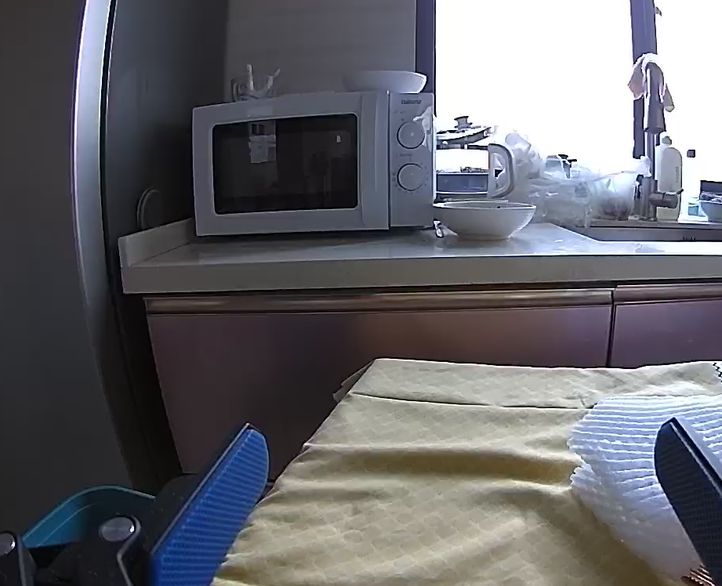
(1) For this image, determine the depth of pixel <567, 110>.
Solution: 121.8 cm
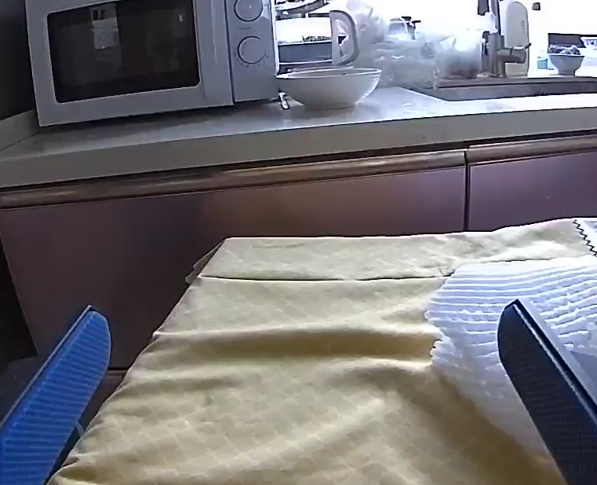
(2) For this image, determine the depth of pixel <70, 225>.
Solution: 65.0 cm
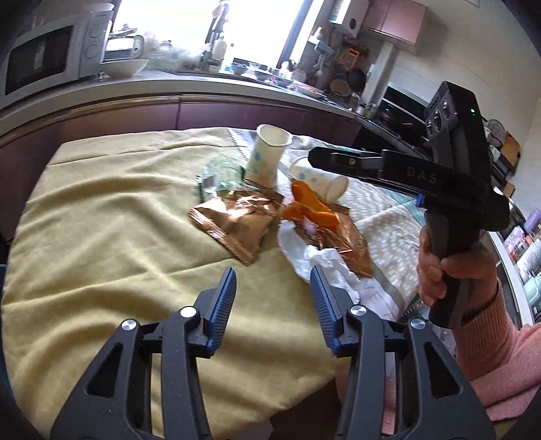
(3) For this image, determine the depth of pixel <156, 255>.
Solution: 16.2 cm
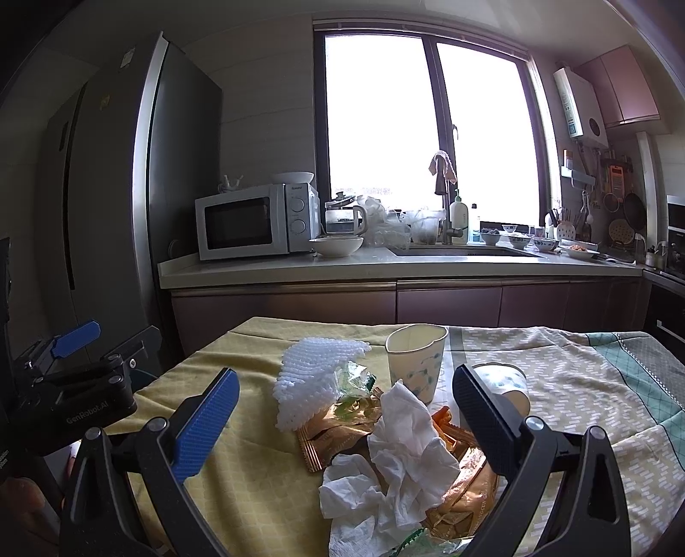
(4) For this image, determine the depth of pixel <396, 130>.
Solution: 119.2 cm
